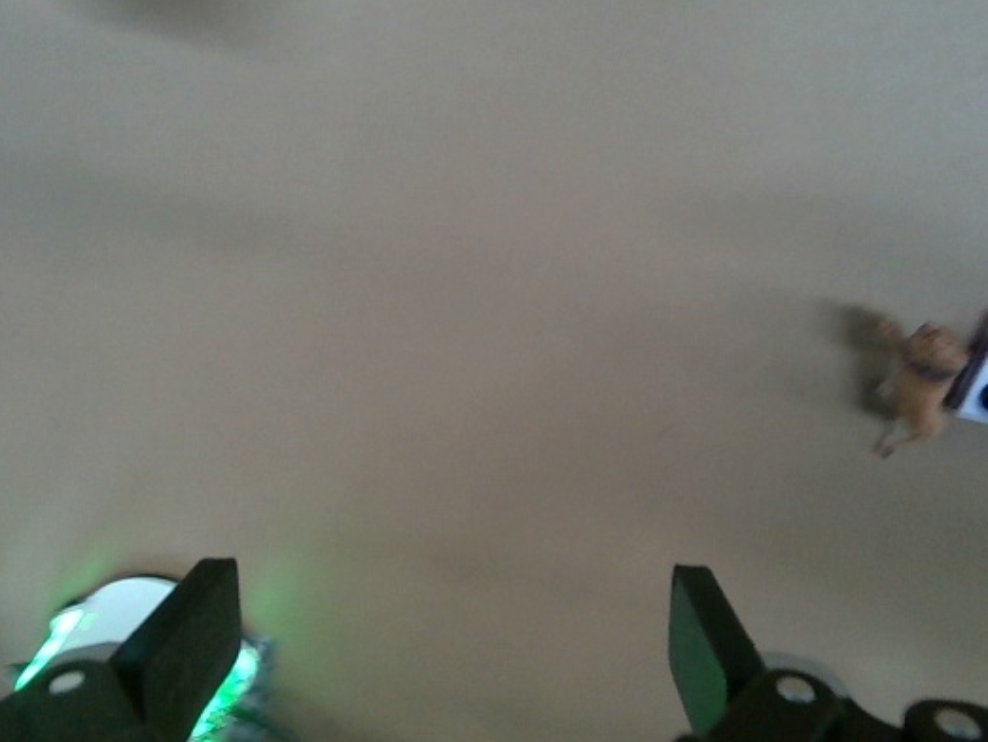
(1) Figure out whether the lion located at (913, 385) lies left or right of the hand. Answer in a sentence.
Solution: That's right.
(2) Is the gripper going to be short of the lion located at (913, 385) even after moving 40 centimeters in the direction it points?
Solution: no
